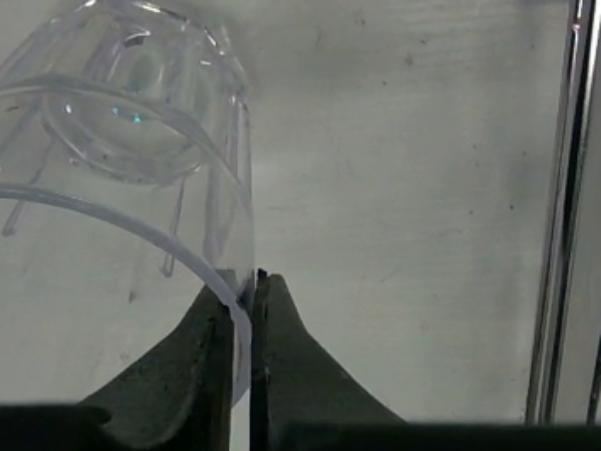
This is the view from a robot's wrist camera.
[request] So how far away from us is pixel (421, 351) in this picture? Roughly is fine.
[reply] ~10 inches
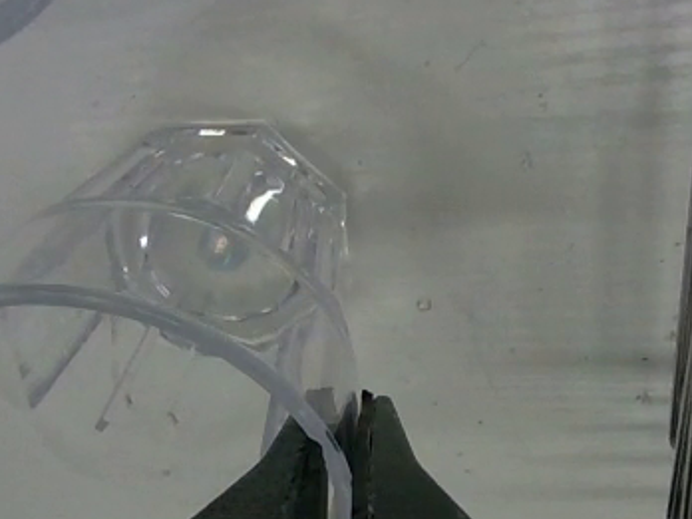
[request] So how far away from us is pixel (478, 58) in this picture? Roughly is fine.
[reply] ~7 inches
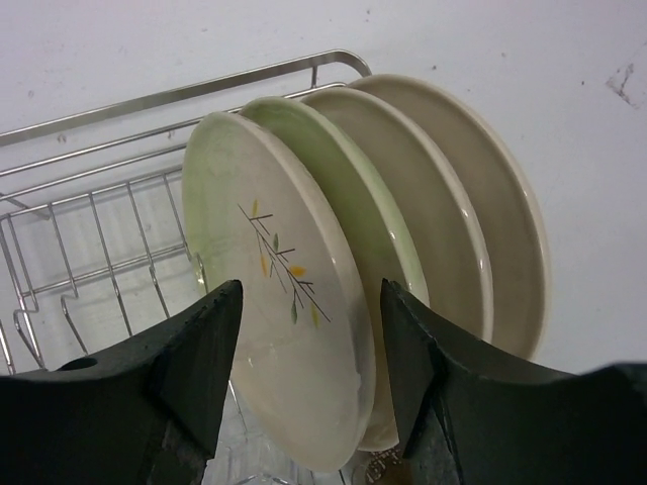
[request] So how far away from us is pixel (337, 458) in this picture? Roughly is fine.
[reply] ~8 inches
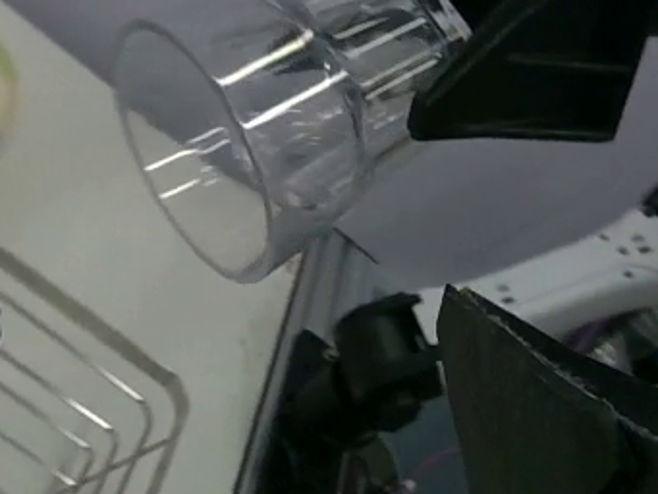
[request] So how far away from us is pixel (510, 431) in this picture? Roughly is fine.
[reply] ~5 inches
